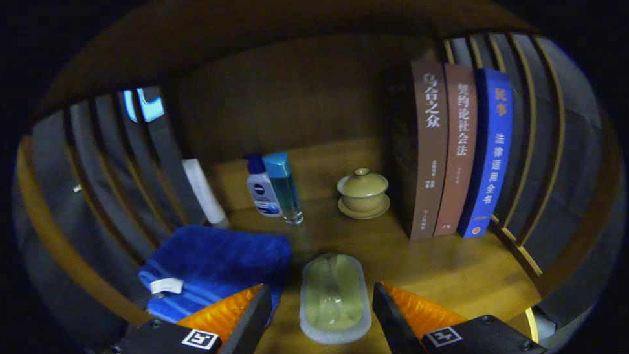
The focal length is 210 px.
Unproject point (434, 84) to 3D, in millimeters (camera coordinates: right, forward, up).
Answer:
(118, 171, 114)

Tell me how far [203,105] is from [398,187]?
389 millimetres

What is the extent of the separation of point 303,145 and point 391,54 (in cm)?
25.3

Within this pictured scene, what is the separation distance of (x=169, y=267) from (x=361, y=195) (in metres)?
0.291

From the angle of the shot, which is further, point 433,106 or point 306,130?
point 306,130

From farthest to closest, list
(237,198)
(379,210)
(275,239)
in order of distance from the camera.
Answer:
(237,198), (379,210), (275,239)

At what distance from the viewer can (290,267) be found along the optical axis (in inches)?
10.13

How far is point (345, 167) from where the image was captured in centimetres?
39.4

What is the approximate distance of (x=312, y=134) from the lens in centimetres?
36.8

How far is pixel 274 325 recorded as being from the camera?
17.5cm

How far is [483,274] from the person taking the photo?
174 millimetres

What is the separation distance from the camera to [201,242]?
0.242m

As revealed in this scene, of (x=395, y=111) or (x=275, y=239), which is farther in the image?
(x=395, y=111)

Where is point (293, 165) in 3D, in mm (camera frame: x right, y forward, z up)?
(-39, 396, 26)

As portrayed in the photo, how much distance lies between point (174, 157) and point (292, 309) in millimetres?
347

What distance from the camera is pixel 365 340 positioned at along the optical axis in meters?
0.142

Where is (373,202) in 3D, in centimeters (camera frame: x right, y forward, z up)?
(9.1, 31.3, -4.3)

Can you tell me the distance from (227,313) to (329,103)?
0.351 meters

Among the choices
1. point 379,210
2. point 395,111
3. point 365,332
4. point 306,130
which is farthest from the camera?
point 306,130

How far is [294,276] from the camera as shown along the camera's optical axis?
0.804ft

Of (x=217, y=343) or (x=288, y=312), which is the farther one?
(x=288, y=312)

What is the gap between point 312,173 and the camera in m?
0.403

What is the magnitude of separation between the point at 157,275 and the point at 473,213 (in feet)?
1.371
